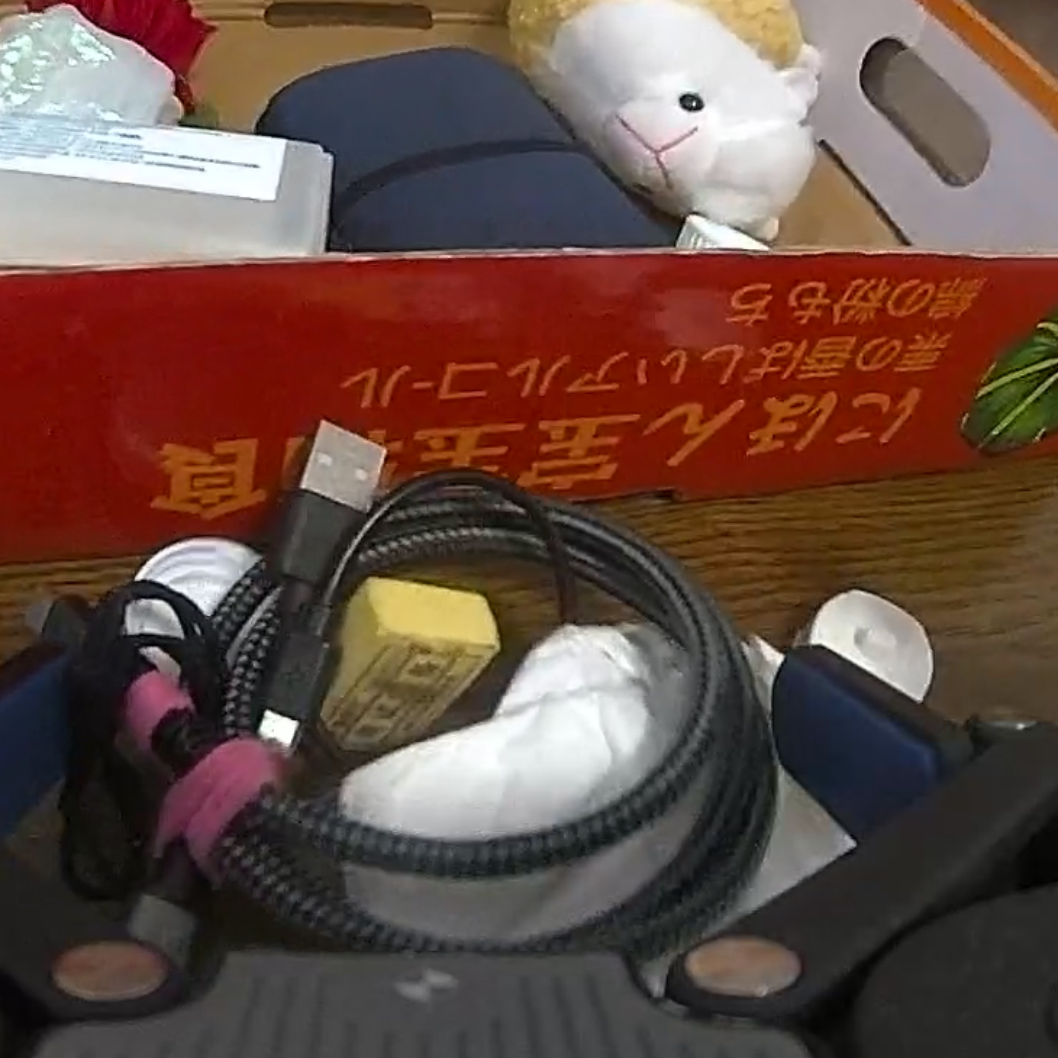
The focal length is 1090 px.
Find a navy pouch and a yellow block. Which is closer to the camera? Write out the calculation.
Navy pouch: at (464, 161), depth ≈ 23.7 cm
Yellow block: at (416, 647), depth ≈ 15.0 cm
Comparison: 15.0 < 23.7
Closer: yellow block
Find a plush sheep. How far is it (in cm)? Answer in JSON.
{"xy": [667, 89], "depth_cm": 26.7}
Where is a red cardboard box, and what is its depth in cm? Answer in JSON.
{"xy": [380, 364], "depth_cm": 16.5}
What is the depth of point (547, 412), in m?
0.185
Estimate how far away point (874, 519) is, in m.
0.227
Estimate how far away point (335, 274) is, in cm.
15.0
